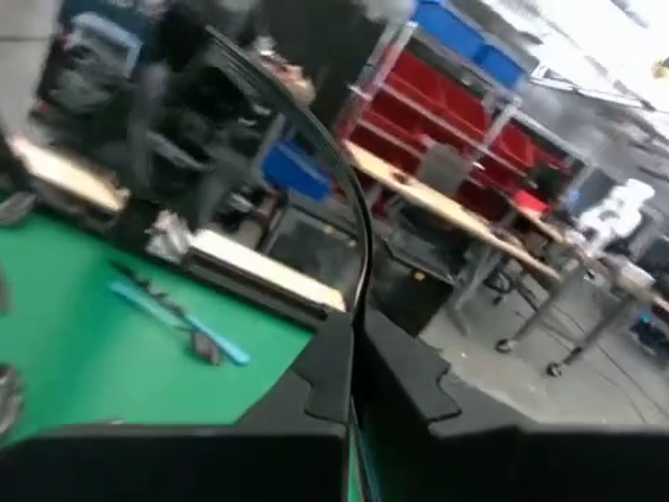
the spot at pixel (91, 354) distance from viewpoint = 0.4 m
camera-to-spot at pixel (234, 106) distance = 0.4 m
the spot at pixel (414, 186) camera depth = 3.1 m
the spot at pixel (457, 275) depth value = 3.6 m
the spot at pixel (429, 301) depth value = 2.5 m
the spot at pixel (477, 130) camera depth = 3.5 m
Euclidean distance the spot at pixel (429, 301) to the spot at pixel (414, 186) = 1.0 m
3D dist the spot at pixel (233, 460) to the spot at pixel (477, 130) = 3.8 m
